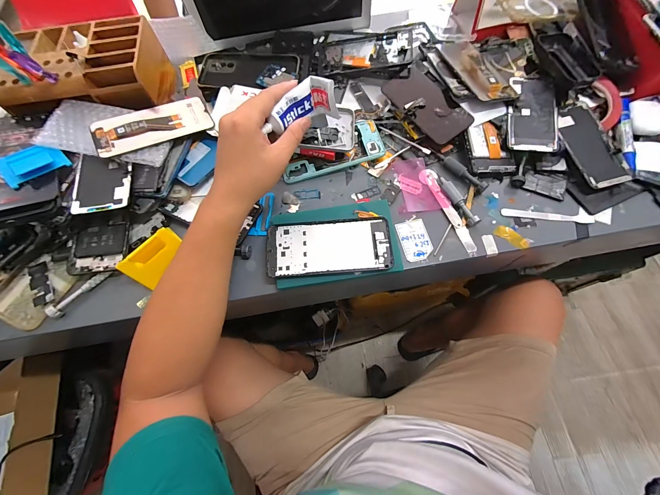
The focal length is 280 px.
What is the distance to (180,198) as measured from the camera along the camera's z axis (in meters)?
0.41

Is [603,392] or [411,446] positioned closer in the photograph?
[411,446]

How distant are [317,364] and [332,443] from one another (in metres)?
0.51

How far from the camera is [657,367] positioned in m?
0.94

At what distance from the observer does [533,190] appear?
0.41 metres

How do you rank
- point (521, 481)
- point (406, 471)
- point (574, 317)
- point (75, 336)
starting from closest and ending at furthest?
1. point (406, 471)
2. point (521, 481)
3. point (75, 336)
4. point (574, 317)

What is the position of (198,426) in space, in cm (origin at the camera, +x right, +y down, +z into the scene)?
(-13.7, 18.7, 29.4)

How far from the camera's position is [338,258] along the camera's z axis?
366 mm

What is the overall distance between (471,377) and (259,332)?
1.821ft

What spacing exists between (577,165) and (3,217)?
0.78m

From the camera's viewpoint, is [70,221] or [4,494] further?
[4,494]

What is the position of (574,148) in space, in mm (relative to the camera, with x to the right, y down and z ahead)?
(354, -143, 409)

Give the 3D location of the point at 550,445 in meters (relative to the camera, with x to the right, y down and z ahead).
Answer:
(0.685, 0.616, 0.879)

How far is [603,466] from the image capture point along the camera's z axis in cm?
84.7

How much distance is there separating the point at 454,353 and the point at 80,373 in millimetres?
864

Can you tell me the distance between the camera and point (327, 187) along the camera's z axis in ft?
1.43

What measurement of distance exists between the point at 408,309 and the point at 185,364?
33.99 inches

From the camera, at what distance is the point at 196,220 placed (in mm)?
325

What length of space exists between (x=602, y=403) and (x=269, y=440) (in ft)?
3.56

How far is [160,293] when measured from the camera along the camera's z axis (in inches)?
12.55

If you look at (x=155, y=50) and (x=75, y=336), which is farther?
(x=75, y=336)

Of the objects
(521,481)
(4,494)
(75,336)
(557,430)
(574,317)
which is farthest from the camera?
(574,317)

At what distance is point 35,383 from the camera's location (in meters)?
0.60
